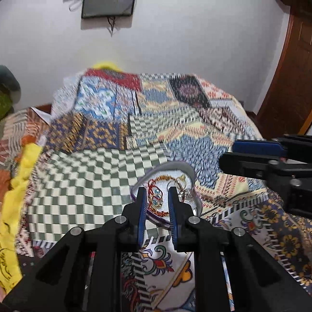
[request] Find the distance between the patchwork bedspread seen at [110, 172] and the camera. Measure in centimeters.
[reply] About 24.7 cm
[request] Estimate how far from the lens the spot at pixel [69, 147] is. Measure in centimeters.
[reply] About 28.4 cm
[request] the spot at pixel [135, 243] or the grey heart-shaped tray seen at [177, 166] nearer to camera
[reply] The spot at pixel [135, 243]
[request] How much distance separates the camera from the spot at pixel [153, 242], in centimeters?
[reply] About 18.0 cm
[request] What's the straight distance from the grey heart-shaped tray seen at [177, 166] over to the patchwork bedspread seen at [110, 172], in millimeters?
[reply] About 115 mm
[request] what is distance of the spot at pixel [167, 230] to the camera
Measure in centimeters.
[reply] About 19.3 cm
